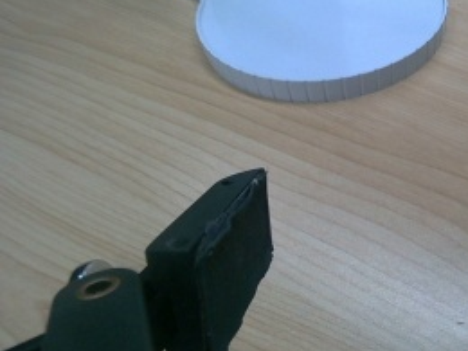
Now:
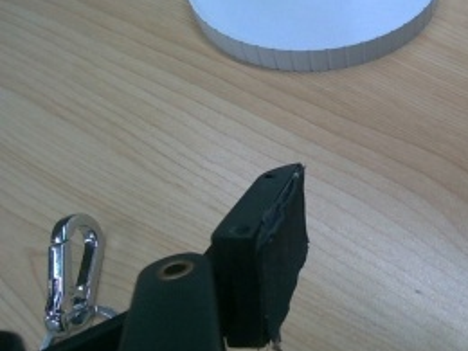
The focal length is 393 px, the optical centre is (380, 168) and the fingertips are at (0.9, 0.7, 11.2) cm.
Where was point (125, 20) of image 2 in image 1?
[135, 62]
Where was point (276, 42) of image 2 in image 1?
[288, 73]
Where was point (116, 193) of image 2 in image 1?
[132, 236]
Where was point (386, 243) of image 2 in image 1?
[419, 273]
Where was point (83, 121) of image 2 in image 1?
[96, 164]
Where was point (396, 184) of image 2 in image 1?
[424, 210]
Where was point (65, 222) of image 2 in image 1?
[81, 270]
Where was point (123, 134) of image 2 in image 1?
[137, 175]
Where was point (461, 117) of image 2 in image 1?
out of view
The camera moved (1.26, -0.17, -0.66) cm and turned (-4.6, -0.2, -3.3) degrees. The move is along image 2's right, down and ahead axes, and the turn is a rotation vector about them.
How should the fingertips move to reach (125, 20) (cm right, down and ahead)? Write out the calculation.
Same point in image 1: (135, 62)
Lens distortion: small
Corrected for the turn = (135, 62) rotated by (4.6, 0.2, 3.3) degrees = (138, 13)
Parallax in x = 138 - 125 = 13 px
Pixels from centre = 138 - 380 = -242 px
Depth = (focal length * move right - pixels from centre * move ahead) / parallax = (393 * 1.26 - (-242) * (-0.66)) / 13 = (495.18 - 159.72) / 13 = 335.46 / 13 = 25.8 cm
Right of the camera: about -17.0 cm
Down from the camera: about -9.8 cm
From the fingertips = (right, down, depth) - fingertips = (-17.0, -9.8, 25.8) - (0.9, 0.7, 11.2) = (-17.9, -10.5, 14.6) cm
Between the fingers? no
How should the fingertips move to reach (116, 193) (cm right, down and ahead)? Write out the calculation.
Same point in image 1: (132, 236)
Lens distortion: small
Corrected for the turn = (132, 236) rotated by (4.6, 0.2, 3.3) degrees = (134, 190)
Parallax in x = 134 - 116 = 18 px
Pixels from centre = 134 - 380 = -246 px
Depth = (focal length * move right - pixels from centre * move ahead) / parallax = (393 * 1.26 - (-246) * (-0.66)) / 18 = (495.18 - 162.36) / 18 = 332.82 / 18 = 18.5 cm
Right of the camera: about -12.6 cm
Down from the camera: about 1.2 cm
From the fingertips = (right, down, depth) - fingertips = (-12.6, 1.2, 18.5) - (0.9, 0.7, 11.2) = (-13.5, 0.5, 7.3) cm
Between the fingers? no
